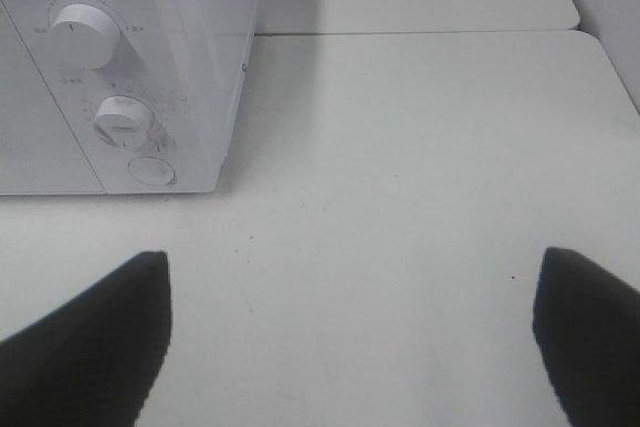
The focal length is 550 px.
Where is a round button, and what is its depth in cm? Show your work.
Location: (84, 34)
Edge pixels: (70, 64), (98, 9)
Size in pixels = sqrt((98 - 70)**2 + (64 - 9)**2) = 62 px
True size ~ 4.0 cm
Depth = focal length * true size / size in pixels = 550 * 4.0 / 62 = 35.5 cm
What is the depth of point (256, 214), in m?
0.471
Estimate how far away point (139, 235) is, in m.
0.459
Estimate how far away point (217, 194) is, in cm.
48.6
